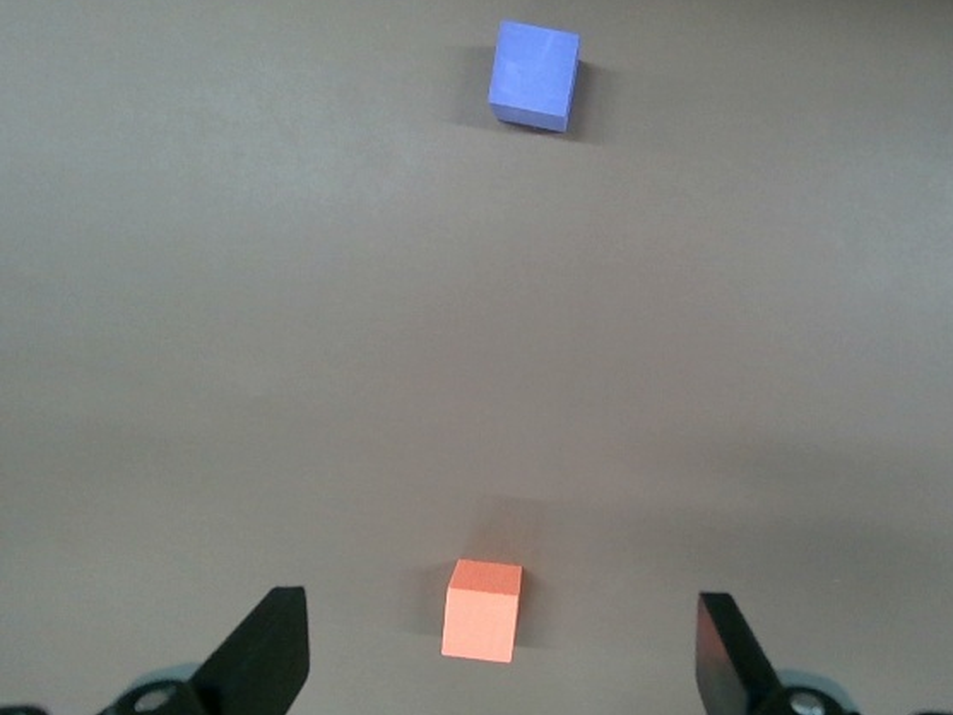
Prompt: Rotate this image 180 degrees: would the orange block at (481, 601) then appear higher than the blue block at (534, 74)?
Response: yes

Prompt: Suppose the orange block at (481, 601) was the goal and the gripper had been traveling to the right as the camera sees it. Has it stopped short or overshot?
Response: overshot

